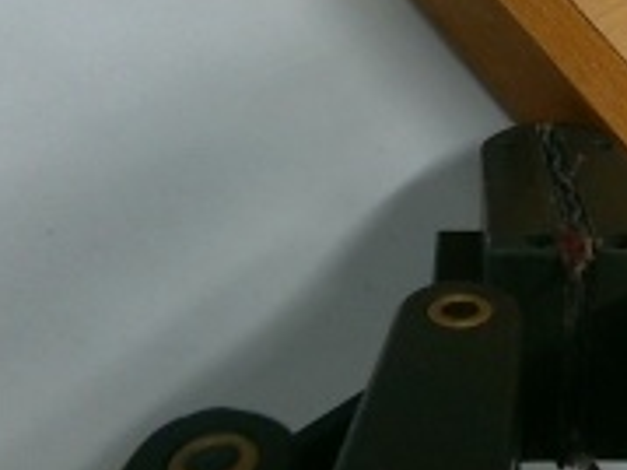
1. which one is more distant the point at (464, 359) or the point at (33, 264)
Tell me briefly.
That's the point at (33, 264).
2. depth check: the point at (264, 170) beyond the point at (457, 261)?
Yes
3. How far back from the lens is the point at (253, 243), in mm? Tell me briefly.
I'd estimate 128 mm.
